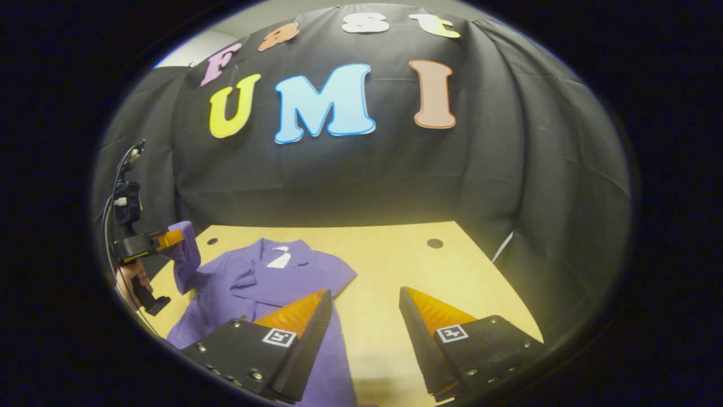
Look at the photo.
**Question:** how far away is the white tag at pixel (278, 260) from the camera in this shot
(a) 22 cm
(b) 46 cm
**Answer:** b

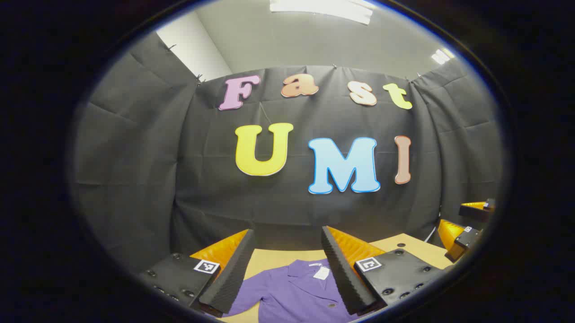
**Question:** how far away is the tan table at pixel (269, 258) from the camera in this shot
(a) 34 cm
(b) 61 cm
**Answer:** b

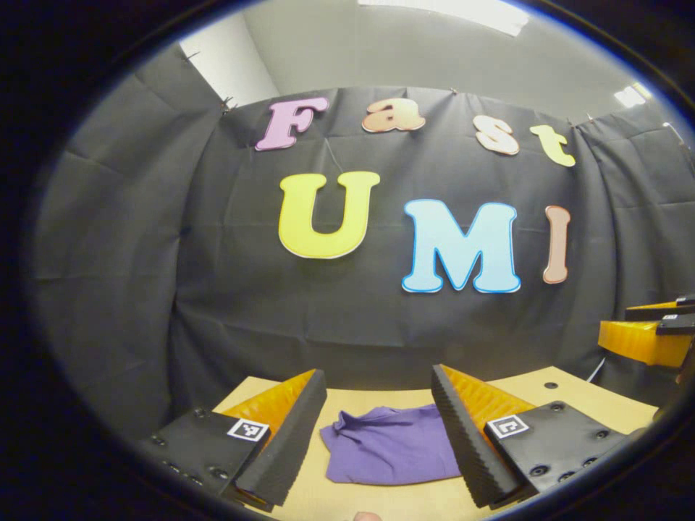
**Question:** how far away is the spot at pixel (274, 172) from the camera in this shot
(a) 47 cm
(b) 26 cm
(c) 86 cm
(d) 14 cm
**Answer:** c

